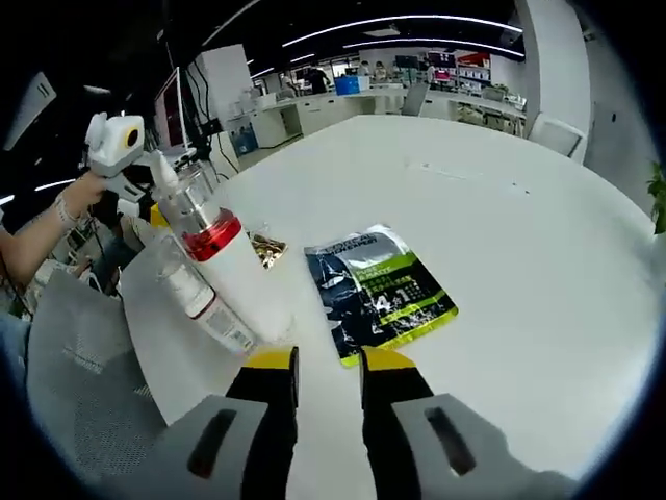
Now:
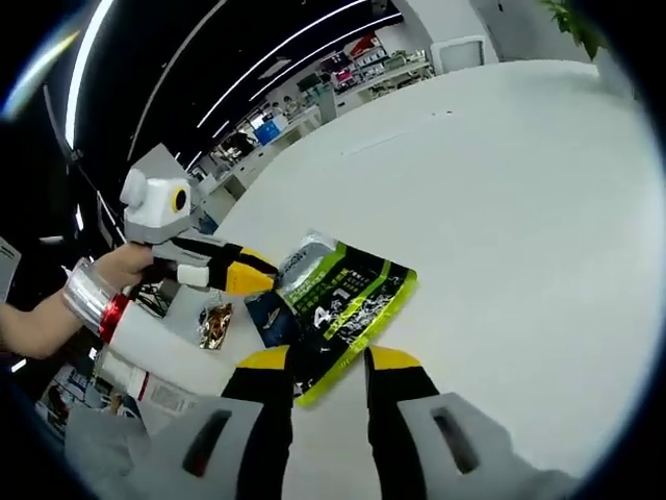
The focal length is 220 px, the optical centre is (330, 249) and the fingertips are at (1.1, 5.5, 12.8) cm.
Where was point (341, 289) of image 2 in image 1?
[403, 290]
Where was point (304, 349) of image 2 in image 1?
[362, 323]
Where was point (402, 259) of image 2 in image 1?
[451, 294]
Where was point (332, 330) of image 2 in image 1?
[388, 319]
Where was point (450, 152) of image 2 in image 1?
[513, 233]
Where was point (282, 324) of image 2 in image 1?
[343, 292]
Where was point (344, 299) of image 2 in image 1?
[404, 300]
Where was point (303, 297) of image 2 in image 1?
[369, 280]
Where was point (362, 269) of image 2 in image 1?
[422, 284]
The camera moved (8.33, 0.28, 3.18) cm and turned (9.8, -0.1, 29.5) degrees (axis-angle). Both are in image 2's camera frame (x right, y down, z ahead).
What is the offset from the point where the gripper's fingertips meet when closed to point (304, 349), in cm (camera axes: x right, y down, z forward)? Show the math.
Match in image 1: (362, 323)
Lens distortion: small
Without the rotation = (362, 323) rotated by (-9.8, 0.1, -29.5) degrees = (409, 338)
Disparity in x = 409 - 304 = 105 px
Pixels from centre = 409 - 330 = 79 px
Depth = (focal length * move right - pixels from centre * move ahead) / disparity = (220 * 8.33 - 79 * 3.18) / 105 = (1832.6 - 251.22) / 105 = 1581.38 / 105 = 15.1 cm
Right of the camera ≈ -1.9 cm
Down from the camera ≈ 7.4 cm
Offset = (right, down, depth) - fingertips = (-1.9, 7.4, 15.1) - (1.1, 5.5, 12.8) = (-3.0, 1.9, 2.3) cm
Between the fingers? no
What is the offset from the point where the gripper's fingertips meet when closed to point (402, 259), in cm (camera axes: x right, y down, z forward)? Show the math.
Match in image 1: (451, 294)
Lens distortion: too large to triangulate
Depth by eye ≈ 15.6 cm
Right of the camera ≈ 5.3 cm
Down from the camera ≈ 0.8 cm
Offset = (right, down, depth) - fingertips = (5.3, 0.8, 15.6) - (1.1, 5.5, 12.8) = (4.2, -4.7, 2.8) cm
Between the fingers? no
